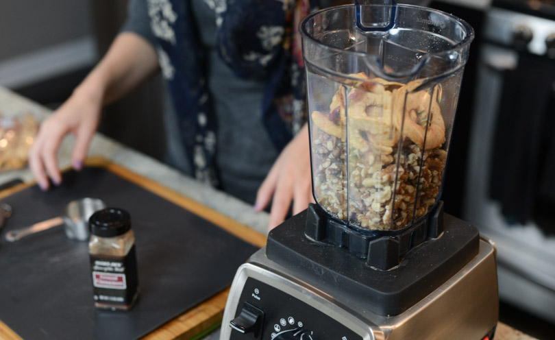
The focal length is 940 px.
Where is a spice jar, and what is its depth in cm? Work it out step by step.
Pixel: (113, 260)
Edges: (109, 208), (116, 308)
Size in the image = sqrt((116 - 109)**2 + (308 - 208)**2) = 100 px
Actual size ~ 10.3 cm
Distance from the camera = focal length * actual size / size in the image = 940 * 10.3 / 100 = 96.8 cm
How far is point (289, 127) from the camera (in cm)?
137.3
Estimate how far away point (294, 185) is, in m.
1.076
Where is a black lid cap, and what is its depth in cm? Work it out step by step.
Pixel: (109, 222)
Edges: (89, 225), (130, 220)
Size in the image = sqrt((130 - 89)**2 + (225 - 220)**2) = 41 px
Actual size ~ 4.2 cm
Distance from the camera = focal length * actual size / size in the image = 940 * 4.2 / 41 = 96.3 cm
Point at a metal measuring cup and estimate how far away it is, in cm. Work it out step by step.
Pixel: (67, 219)
Edges: (6, 240), (105, 206)
Size in the image = sqrt((105 - 6)**2 + (240 - 206)**2) = 105 px
Actual size ~ 12.8 cm
Distance from the camera = focal length * actual size / size in the image = 940 * 12.8 / 105 = 114.6 cm
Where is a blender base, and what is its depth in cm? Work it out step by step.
Pixel: (371, 278)
Edges: (268, 258), (463, 266)
Size in the image = sqrt((463 - 268)**2 + (266 - 258)**2) = 195 px
Actual size ~ 17.3 cm
Distance from the camera = focal length * actual size / size in the image = 940 * 17.3 / 195 = 83.4 cm
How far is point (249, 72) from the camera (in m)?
1.334
